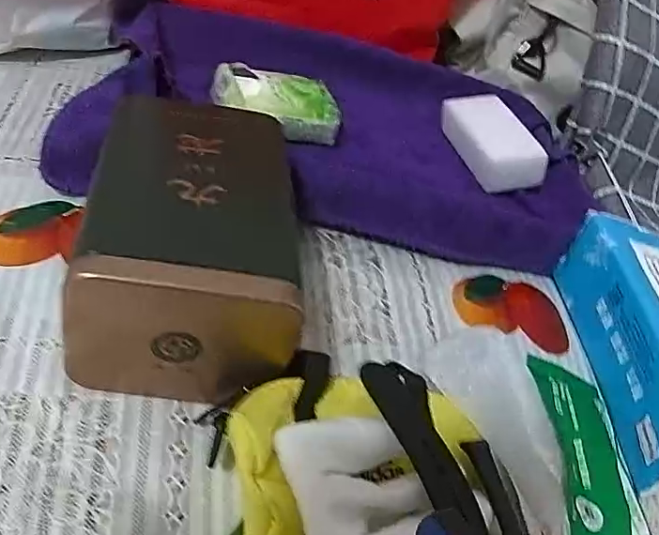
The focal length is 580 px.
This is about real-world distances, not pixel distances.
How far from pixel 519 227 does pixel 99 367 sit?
24.8 cm

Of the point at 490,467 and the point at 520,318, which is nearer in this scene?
the point at 490,467

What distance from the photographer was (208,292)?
17.6 cm

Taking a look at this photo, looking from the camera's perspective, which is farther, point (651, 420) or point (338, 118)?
point (338, 118)

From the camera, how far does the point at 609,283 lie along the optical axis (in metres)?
0.308

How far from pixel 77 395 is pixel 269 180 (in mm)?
113

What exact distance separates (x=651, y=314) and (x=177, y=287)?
24.6cm

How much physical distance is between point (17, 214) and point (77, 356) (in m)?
0.111

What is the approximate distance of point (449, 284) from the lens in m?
0.320

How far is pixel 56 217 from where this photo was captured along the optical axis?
0.259 meters

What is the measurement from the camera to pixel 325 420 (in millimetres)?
192

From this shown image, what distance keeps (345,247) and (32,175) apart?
0.173 metres

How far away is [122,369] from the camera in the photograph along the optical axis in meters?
0.196

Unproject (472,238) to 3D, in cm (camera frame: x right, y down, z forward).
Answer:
(8.3, -1.8, 32.8)

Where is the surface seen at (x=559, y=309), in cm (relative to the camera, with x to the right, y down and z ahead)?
(14.7, 2.1, 34.6)

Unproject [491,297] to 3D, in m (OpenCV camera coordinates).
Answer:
(0.095, 0.015, 0.327)

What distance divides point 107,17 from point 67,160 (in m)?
0.182

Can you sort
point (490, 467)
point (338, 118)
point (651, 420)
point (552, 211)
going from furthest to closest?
point (552, 211), point (338, 118), point (651, 420), point (490, 467)

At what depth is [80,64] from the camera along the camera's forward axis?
377 millimetres

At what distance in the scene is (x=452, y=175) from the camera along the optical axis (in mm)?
405

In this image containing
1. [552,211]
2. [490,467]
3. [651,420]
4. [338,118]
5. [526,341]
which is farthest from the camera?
[552,211]

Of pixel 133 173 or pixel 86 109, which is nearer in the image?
pixel 133 173

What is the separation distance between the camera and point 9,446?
17.5 centimetres
